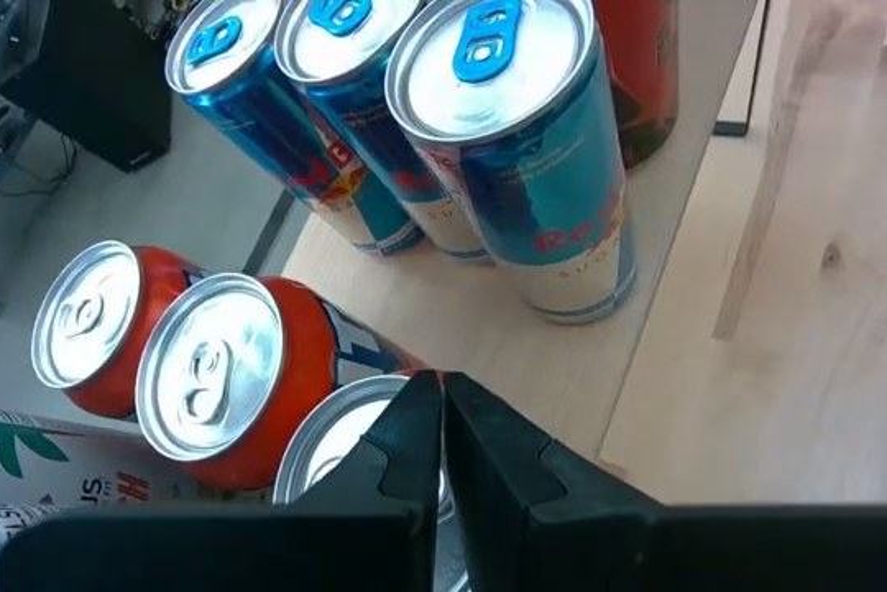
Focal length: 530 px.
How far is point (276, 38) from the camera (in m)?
0.165
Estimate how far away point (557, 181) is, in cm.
13.5
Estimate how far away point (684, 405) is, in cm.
32.6
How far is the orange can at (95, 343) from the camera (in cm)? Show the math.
Real size ≈ 5.7 cm
Endpoints: (69, 396), (145, 247)
Apparent size = sqrt((145 - 69)^2 + (396 - 247)^2) = 167 px
Distance = focal length * real size / apparent size = 530 * 5.7 / 167 = 18.1 cm
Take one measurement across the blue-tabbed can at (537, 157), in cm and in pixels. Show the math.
Real size ≈ 4.9 cm
Endpoints: (437, 175), (617, 144)
Apparent size = sqrt((617 - 437)^2 + (175 - 144)^2) = 183 px
